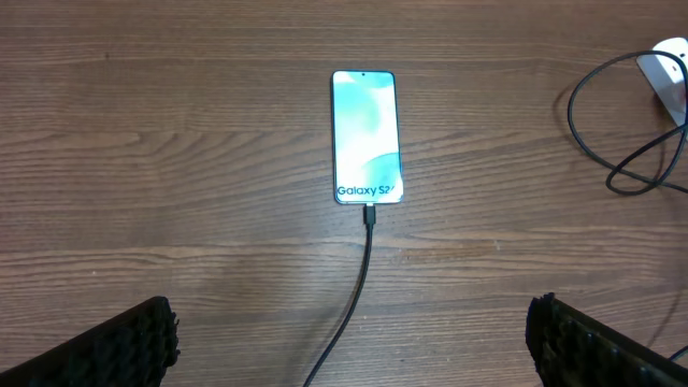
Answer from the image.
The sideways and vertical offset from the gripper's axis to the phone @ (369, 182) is 2.7 cm right and 8.6 cm down.
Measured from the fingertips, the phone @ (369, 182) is 29.6 cm away.
